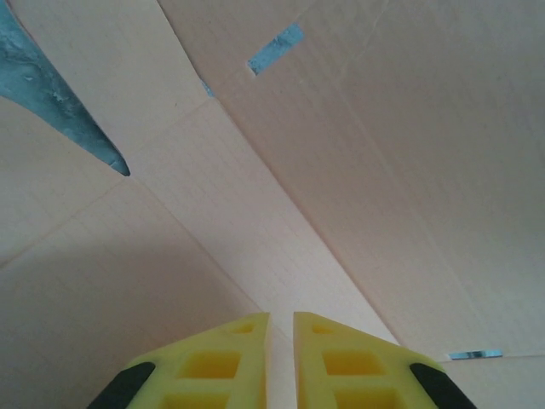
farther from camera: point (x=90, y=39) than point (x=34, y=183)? yes
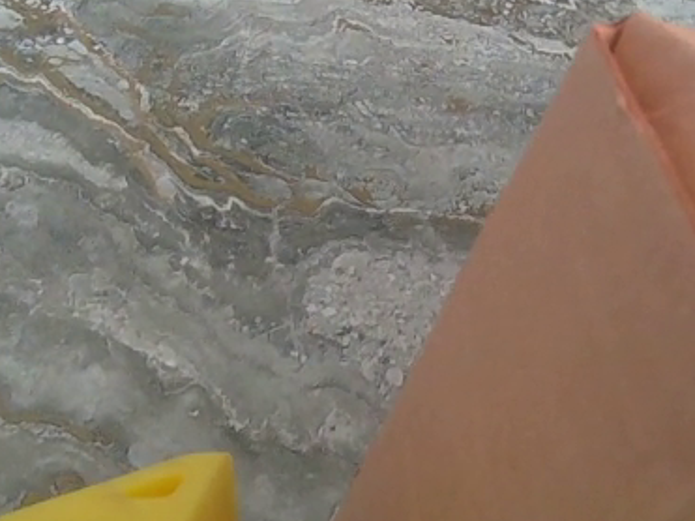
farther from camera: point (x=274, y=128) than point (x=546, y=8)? no
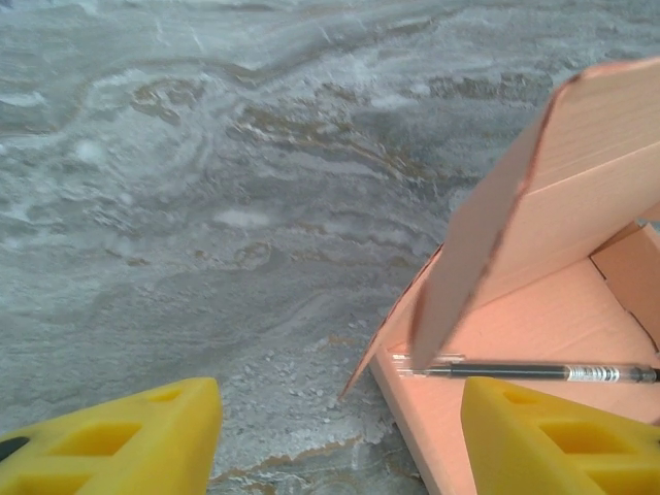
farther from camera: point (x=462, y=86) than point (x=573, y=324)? yes
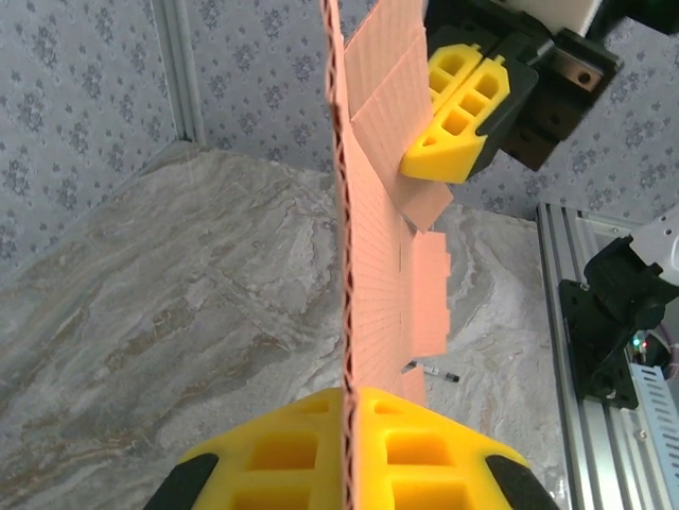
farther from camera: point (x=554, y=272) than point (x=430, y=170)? yes
